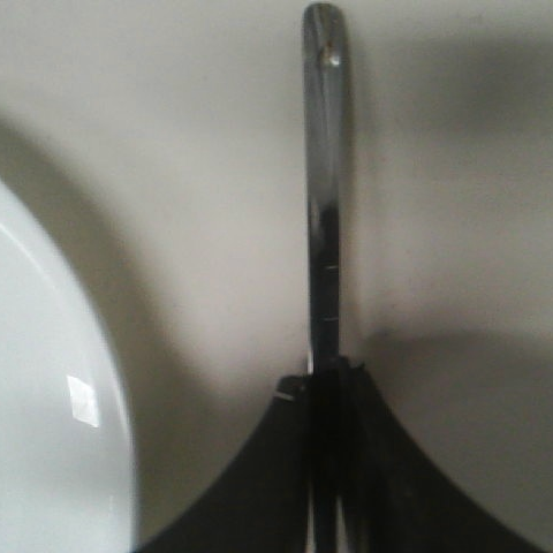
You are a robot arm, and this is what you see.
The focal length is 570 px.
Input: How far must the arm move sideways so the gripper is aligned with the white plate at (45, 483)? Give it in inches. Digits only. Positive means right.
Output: -2.5
